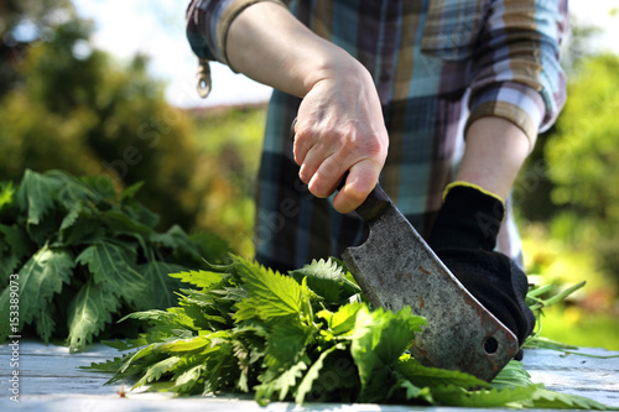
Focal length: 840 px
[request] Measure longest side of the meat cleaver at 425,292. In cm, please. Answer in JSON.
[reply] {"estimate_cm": 26.9}
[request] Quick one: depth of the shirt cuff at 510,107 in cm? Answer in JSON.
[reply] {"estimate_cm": 95.2}
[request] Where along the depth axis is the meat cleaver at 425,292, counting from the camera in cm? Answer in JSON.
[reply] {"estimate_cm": 70.8}
